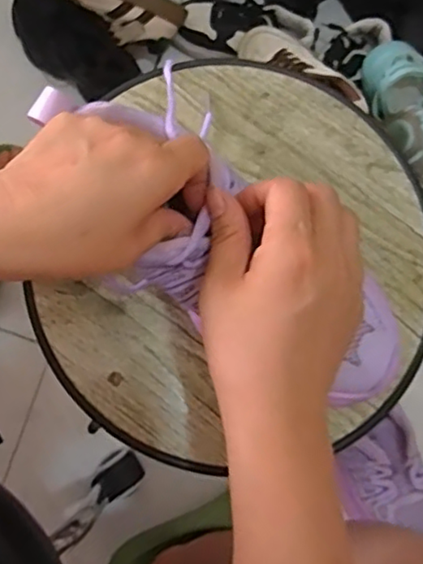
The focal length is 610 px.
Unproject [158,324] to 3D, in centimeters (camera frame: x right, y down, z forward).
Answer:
(-3.6, 2.5, 41.2)

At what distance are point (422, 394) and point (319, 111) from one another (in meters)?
0.523

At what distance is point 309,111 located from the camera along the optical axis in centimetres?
44.3

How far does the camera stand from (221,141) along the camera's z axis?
1.412 feet

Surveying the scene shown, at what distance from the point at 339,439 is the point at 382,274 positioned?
11.0cm

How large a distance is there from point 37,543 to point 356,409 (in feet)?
0.951

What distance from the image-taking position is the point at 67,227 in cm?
26.7

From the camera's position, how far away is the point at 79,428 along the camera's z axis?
2.581ft

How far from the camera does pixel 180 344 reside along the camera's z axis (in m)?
0.411

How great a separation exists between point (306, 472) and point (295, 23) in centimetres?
70.1

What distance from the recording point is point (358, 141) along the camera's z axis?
17.37 inches

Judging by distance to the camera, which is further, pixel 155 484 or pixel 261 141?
pixel 155 484

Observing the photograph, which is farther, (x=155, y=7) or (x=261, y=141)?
(x=155, y=7)

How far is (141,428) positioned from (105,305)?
7.9 centimetres

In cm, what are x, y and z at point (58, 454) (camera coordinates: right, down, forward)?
(-18.6, 20.0, 77.3)

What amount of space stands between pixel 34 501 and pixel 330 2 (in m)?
0.800

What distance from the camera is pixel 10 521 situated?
523 millimetres

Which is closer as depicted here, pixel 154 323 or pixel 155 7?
pixel 154 323

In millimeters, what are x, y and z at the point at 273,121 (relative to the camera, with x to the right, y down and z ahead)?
(45, -118, 439)

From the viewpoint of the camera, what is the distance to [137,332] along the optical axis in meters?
0.409

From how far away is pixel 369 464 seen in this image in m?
0.749
